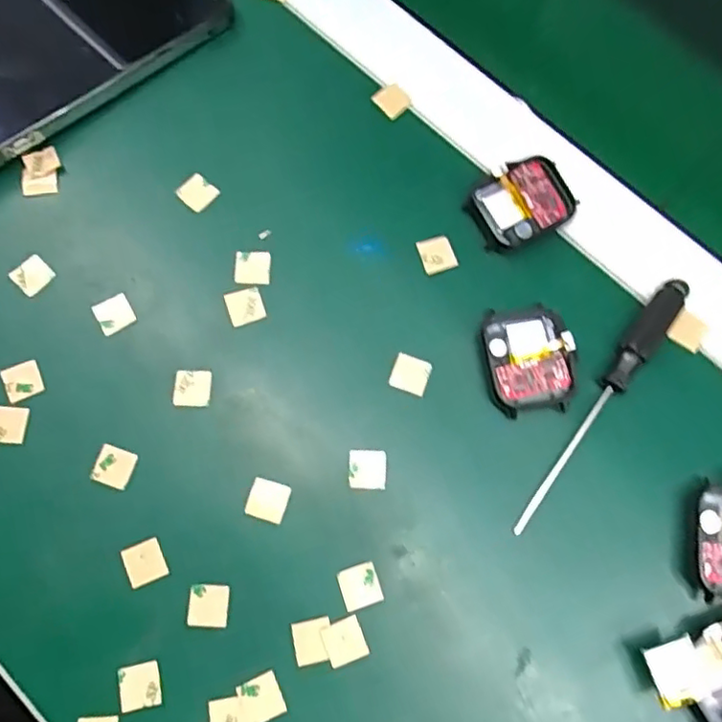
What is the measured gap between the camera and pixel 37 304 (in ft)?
0.94

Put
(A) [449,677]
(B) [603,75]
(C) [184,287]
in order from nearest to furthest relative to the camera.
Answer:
1. (A) [449,677]
2. (C) [184,287]
3. (B) [603,75]

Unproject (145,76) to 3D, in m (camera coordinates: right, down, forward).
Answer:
(-0.106, -0.140, 0.310)

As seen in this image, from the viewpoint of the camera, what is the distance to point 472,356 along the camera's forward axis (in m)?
0.28

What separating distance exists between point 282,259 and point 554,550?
0.18 meters

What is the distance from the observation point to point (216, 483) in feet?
0.88

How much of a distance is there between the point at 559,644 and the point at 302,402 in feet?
0.47

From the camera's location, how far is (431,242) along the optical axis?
0.29 meters

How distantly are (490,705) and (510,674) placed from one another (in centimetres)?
1.4

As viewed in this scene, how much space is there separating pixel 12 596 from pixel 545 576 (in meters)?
0.22

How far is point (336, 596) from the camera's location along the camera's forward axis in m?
0.26

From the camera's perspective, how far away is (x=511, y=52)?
0.83m

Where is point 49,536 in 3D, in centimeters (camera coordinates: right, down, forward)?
(-12.9, 7.3, 26.1)

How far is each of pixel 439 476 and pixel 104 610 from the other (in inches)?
5.74

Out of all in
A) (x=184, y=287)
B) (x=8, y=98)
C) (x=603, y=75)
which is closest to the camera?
(x=184, y=287)

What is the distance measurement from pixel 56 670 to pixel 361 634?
0.392 feet

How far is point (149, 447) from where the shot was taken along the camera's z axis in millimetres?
269

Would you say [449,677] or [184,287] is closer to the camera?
[449,677]

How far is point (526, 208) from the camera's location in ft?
0.96

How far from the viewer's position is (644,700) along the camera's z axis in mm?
249

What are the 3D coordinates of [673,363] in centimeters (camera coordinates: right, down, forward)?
(14.0, 0.1, 28.3)

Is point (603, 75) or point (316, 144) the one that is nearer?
point (316, 144)

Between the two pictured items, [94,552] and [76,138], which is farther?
[76,138]
